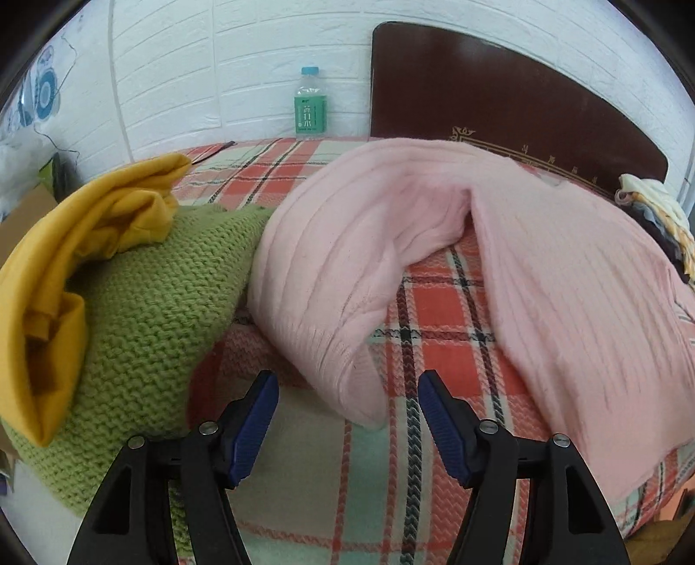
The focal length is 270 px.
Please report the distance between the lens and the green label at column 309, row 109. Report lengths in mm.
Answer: About 377 mm from the camera.
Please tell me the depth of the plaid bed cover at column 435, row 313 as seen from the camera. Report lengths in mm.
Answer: I'd say 177 mm.
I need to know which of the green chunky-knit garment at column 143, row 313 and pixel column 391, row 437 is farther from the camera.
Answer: It would be pixel column 391, row 437.
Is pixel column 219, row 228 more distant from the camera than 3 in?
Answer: yes
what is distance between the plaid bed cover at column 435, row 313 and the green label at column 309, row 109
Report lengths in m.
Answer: Just about 0.423 m.
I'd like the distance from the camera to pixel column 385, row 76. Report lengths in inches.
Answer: It's roughly 13.5 in from the lens.
